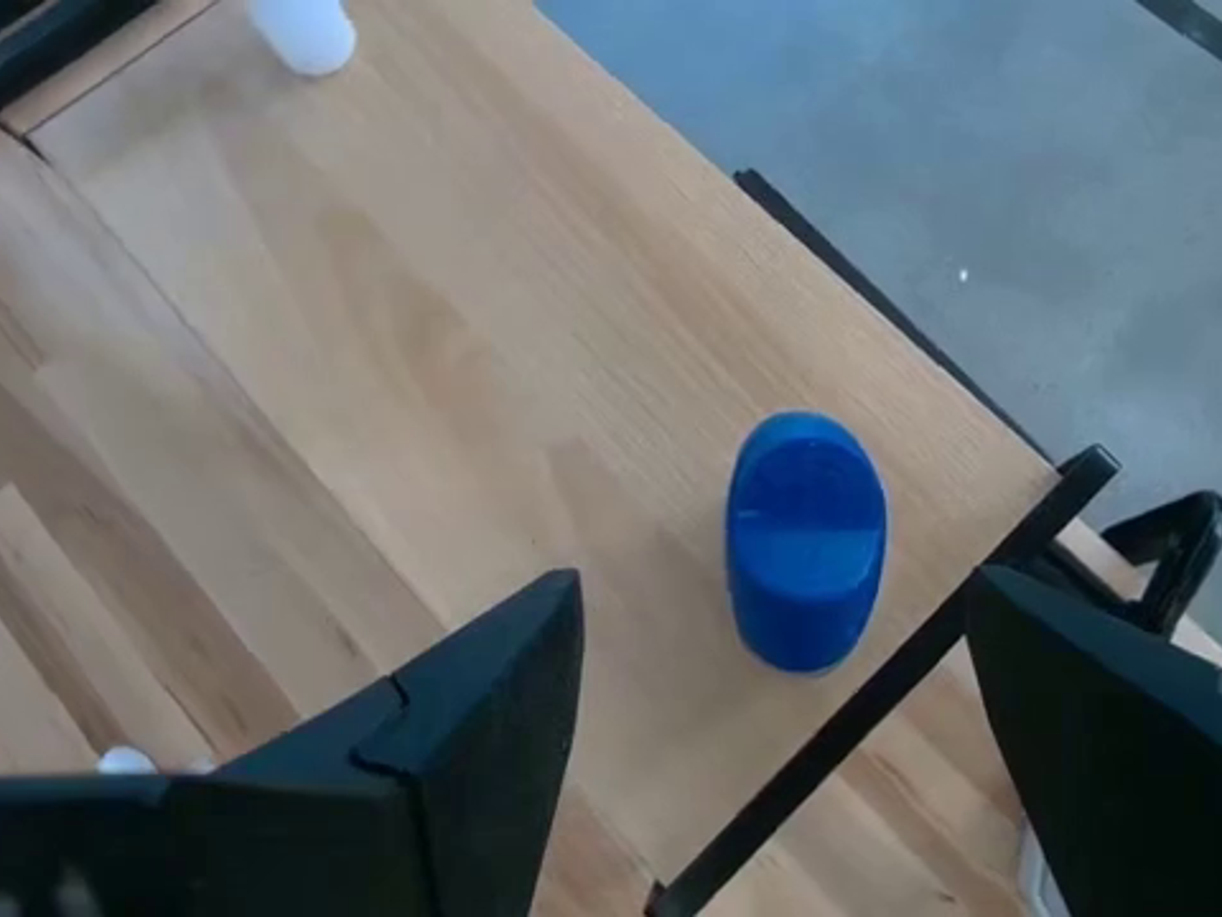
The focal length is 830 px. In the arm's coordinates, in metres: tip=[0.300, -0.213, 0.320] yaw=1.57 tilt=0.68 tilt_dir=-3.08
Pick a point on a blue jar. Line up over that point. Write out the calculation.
Blue jar: at (803, 541)
Spot straight below the gripper: (773, 663)
Offset right in the picture ≈ 0.008 m
Offset up in the picture ≈ 0.028 m
Picture right, in the arm's axes = (cos(yaw), sin(yaw)) = (cos(1.57), sin(1.57)) = (0.001, 1.000)
Picture up, in the arm's axes = (-sin(yaw), cos(yaw)) = (-1.000, 0.001)
Move = offset right × picture right + offset up × picture up = 0.008 × (0.001, 1.000) + 0.028 × (-1.000, 0.001) = (-0.028, 0.008) m
New position = tip + move = (0.300, -0.213) + (-0.028, 0.008) = (0.272, -0.205) m
Distance to move = √((-0.028)² + 0.008²) = 0.029 m
Already lined up (within 0.02 m)? 0.029 ≥ 0.02, so no
